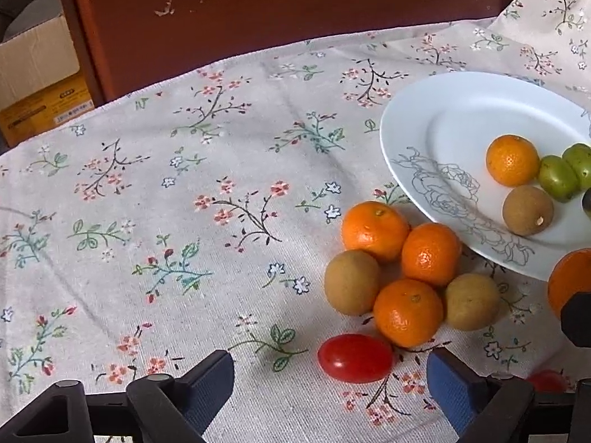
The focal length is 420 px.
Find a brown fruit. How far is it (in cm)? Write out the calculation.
Location: (352, 274)
Edges: (352, 250), (352, 315)
Apparent size = 315 − 250 = 65 px
Real size ≈ 2.9 cm
Distance from the camera = focal length × real size ÷ apparent size = 420 × 2.9 ÷ 65 = 18.7 cm
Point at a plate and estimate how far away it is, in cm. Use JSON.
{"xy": [439, 125], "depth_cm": 27.2}
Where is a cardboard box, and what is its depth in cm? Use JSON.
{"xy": [31, 84], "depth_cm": 32.6}
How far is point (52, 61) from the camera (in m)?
0.32
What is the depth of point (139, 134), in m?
0.27
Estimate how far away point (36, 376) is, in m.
0.16
